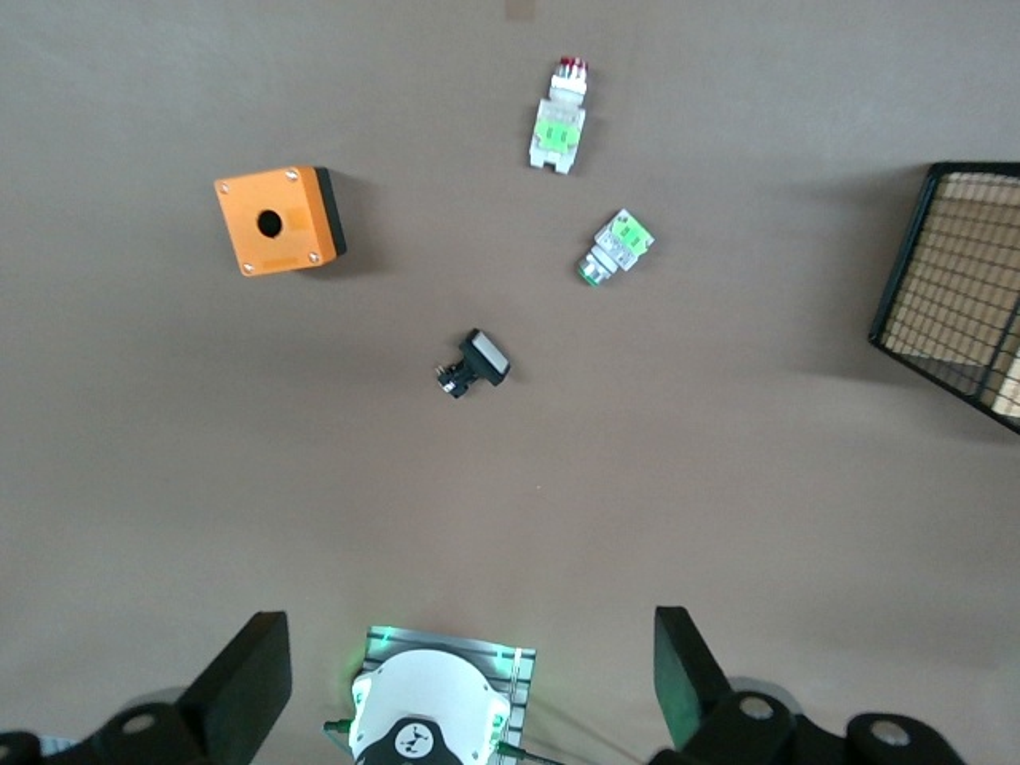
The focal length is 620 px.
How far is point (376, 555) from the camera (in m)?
0.682
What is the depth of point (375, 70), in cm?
50.6
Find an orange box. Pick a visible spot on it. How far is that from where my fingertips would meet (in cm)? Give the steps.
Where the fingertips would meet: at (476, 622), depth ≈ 16.4 cm
Orange box: at (281, 215), depth ≈ 49.1 cm
Forward = object depth − fingertip depth = 49.1 − 16.4 = 32.7 cm
Right of the fingertips ≈ -17.6 cm
Down from the fingertips ≈ -20.1 cm
Total distance = √(forward² + right² + down²) = √(32.7² + (-17.6)² + (-20.1)²) = 42.2 cm
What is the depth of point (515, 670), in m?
0.729
